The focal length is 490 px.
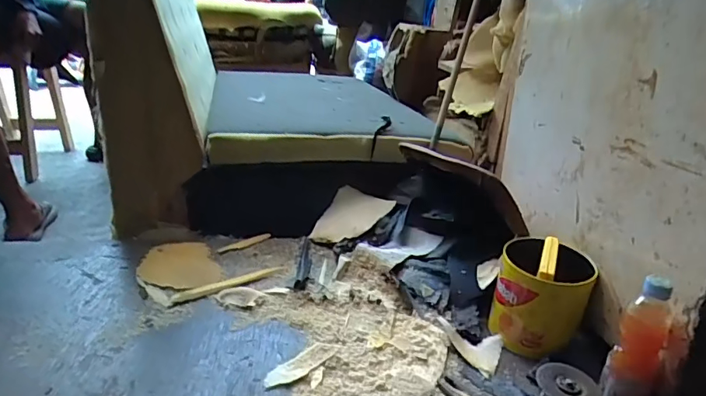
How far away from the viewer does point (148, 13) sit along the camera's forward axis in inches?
38.65

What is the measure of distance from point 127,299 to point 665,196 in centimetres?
90.2

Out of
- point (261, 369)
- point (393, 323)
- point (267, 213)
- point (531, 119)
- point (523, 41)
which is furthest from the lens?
point (267, 213)

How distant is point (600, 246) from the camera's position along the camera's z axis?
2.690 feet

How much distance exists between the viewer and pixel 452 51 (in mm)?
1584

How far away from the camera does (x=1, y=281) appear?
922 mm

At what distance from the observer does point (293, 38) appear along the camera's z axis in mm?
2309

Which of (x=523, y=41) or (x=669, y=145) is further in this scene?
(x=523, y=41)

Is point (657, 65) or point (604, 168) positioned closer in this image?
point (657, 65)

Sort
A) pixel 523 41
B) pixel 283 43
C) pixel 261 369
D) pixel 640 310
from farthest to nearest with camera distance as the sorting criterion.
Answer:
pixel 283 43, pixel 523 41, pixel 261 369, pixel 640 310

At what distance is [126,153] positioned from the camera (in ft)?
3.55

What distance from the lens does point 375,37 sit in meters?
2.22

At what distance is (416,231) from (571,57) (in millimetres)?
475

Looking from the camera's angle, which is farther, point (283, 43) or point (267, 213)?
point (283, 43)

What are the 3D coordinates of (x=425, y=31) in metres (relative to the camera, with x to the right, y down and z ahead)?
(0.246, -0.564, 1.660)

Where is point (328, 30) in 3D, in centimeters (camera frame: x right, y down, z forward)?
(-11.7, -79.7, 233.7)

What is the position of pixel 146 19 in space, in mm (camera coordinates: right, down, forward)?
(-411, -357, 979)

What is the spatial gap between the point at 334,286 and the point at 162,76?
57.6 cm

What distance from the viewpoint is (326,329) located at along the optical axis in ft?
2.79

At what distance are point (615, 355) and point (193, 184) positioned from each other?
3.035ft

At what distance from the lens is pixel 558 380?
66.7 cm

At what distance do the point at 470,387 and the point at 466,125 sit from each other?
0.86 m

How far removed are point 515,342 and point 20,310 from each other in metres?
0.85
